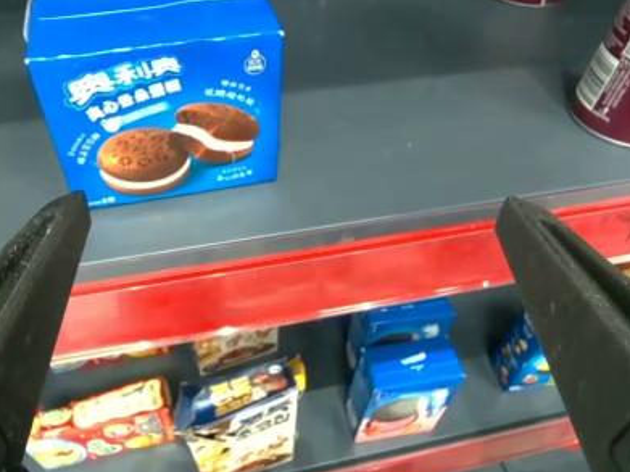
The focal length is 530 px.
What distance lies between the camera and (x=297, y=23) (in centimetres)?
41.6

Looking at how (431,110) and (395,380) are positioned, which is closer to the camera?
(431,110)

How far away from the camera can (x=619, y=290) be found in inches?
3.82

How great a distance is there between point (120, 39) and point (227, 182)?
94 mm

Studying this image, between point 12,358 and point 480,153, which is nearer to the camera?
point 12,358

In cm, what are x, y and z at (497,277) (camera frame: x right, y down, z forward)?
(10.1, 2.4, 31.0)

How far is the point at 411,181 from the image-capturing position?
304 mm

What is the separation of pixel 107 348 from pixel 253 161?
12.3 centimetres

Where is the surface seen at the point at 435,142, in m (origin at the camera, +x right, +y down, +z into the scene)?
(0.071, -0.056, 0.328)

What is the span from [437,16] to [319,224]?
253mm

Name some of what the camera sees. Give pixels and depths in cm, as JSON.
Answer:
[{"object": "blue cookie box", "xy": [158, 82], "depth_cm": 22.9}]

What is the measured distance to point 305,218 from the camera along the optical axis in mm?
277

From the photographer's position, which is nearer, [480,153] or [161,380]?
[480,153]

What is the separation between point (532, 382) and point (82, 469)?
53.5 cm

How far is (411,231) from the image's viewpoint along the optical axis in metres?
0.287

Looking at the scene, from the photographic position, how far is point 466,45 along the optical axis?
410 mm

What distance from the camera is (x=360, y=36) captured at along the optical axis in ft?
1.341

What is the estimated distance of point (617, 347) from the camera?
87 millimetres
